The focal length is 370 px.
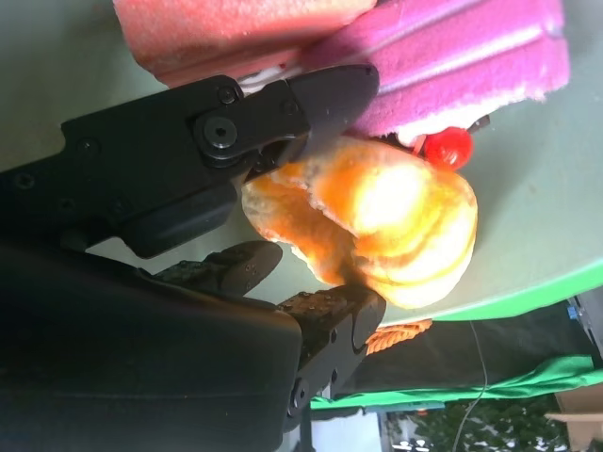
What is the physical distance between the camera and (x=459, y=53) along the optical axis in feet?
0.285

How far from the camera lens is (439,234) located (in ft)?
0.371

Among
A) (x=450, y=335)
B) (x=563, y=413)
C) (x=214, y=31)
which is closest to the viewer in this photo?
(x=214, y=31)

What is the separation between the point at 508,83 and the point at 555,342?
1.109 m

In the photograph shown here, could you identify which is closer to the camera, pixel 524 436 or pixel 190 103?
pixel 190 103

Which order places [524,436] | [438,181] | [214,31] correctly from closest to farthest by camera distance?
[214,31] < [438,181] < [524,436]

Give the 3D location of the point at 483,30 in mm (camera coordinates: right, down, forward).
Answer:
(40, -44, 82)

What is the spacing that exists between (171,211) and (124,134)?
0.017 metres

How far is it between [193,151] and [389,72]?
5.7cm

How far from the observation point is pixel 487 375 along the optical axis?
887 millimetres

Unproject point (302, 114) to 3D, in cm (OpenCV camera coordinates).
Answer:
(-0.1, -2.5, 8.2)

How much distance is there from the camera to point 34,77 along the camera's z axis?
146 millimetres

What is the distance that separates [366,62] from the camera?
3.93 inches

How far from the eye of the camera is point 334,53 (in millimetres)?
101

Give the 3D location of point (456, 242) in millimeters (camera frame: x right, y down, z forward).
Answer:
(47, 6, 115)

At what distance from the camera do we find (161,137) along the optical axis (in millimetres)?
72

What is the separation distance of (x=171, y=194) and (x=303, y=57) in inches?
2.32

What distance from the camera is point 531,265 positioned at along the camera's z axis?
0.145 metres

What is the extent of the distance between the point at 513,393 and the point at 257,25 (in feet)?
3.653

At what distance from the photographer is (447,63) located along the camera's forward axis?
3.52 inches

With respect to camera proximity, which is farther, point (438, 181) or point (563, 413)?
point (563, 413)
